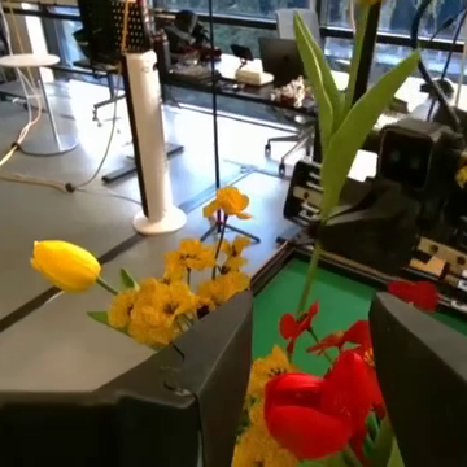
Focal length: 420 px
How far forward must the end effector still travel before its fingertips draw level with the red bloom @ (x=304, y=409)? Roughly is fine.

33 mm.

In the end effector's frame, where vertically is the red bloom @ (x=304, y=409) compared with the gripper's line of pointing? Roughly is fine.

62 mm down.

